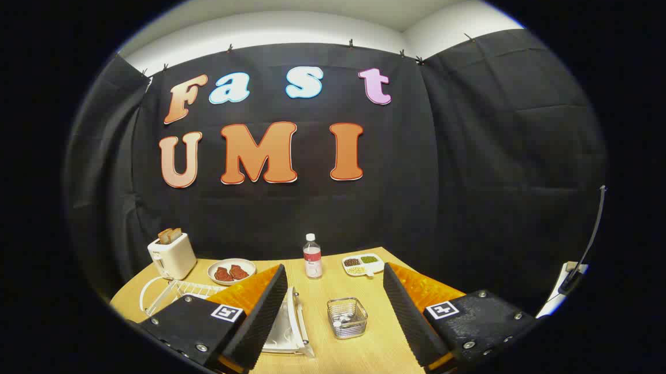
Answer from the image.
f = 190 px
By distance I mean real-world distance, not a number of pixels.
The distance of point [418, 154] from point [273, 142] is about 700 millimeters.
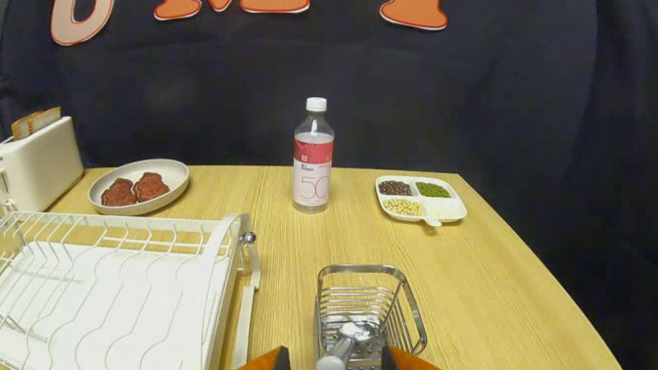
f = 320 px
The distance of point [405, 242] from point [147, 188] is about 448 millimeters.
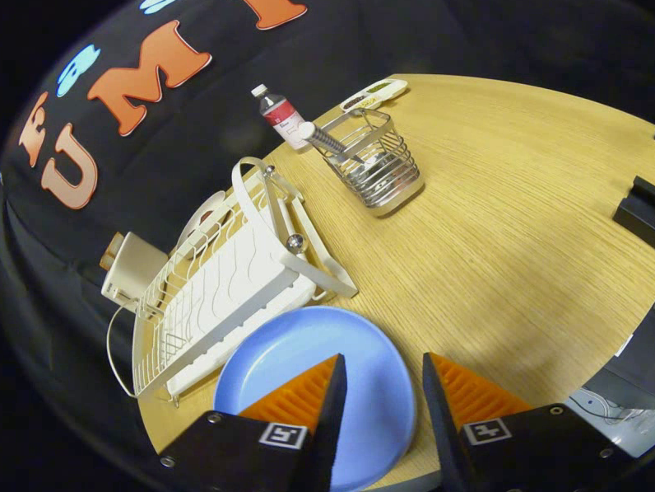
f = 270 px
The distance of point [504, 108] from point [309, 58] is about 572 millimeters.
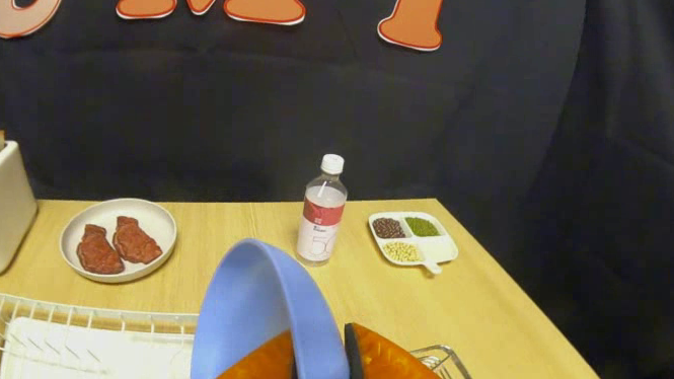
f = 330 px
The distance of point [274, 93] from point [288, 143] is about 120 millimeters.
